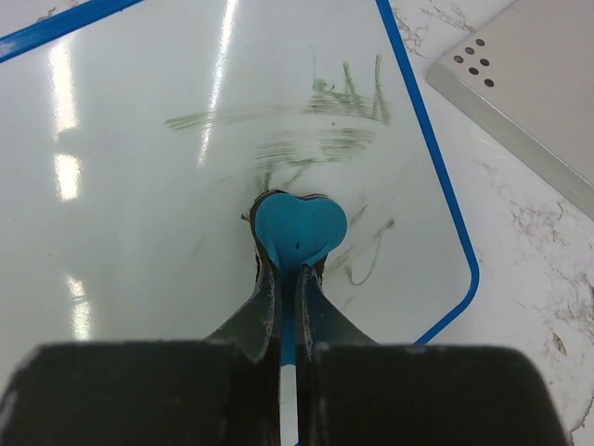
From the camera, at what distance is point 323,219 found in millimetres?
145

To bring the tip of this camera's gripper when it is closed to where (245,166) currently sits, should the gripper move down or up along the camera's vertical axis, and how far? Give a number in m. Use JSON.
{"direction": "up", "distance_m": 0.063}

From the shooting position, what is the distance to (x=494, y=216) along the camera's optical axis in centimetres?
26.0

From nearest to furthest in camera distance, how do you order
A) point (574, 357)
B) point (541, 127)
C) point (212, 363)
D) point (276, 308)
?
point (212, 363), point (276, 308), point (574, 357), point (541, 127)

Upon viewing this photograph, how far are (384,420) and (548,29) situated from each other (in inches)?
15.15

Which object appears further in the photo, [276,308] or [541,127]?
[541,127]

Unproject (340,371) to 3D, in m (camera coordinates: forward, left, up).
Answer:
(0.034, -0.004, -0.014)

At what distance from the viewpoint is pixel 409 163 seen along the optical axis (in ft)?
0.890

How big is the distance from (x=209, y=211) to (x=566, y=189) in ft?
0.852

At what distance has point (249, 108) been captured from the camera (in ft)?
0.935

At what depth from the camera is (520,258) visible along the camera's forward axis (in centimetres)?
25.0

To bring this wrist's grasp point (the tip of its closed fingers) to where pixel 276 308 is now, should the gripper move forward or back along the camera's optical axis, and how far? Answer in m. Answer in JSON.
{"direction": "back", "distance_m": 0.051}

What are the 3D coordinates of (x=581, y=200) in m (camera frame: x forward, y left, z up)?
(0.260, -0.207, 0.017)

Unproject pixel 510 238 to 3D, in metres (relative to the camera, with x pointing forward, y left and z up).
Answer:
(0.255, -0.153, -0.010)

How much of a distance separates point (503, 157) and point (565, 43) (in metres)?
0.119

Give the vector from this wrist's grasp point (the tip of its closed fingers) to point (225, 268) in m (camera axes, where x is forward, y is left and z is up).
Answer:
(0.092, 0.045, -0.009)

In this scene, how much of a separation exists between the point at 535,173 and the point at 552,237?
0.166 ft

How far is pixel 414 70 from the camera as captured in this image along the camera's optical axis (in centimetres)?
30.1

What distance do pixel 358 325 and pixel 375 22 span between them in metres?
0.256

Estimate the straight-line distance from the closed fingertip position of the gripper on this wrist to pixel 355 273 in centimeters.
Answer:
10.4

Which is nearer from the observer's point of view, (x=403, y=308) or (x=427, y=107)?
(x=403, y=308)

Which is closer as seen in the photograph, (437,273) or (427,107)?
(437,273)

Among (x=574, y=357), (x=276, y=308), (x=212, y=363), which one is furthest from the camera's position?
(x=574, y=357)

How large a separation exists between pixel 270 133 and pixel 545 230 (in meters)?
0.212

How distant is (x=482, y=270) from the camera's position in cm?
24.7

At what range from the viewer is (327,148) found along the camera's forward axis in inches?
10.84

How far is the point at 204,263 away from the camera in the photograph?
0.242 m
